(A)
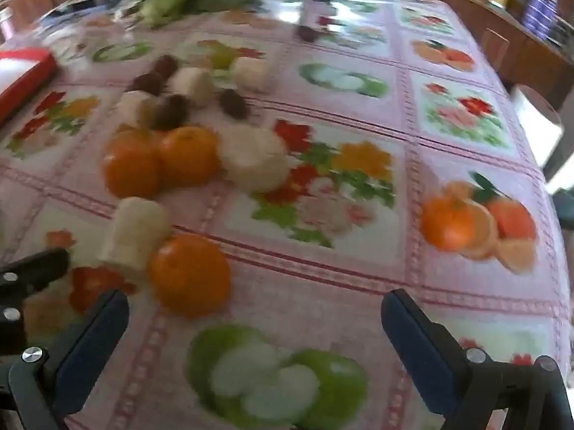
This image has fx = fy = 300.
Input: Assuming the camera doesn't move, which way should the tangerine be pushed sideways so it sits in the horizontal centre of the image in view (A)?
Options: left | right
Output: right
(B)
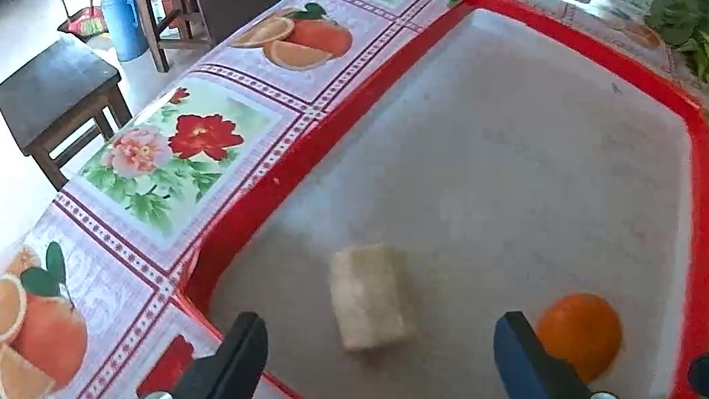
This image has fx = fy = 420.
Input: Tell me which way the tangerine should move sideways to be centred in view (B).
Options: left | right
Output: left
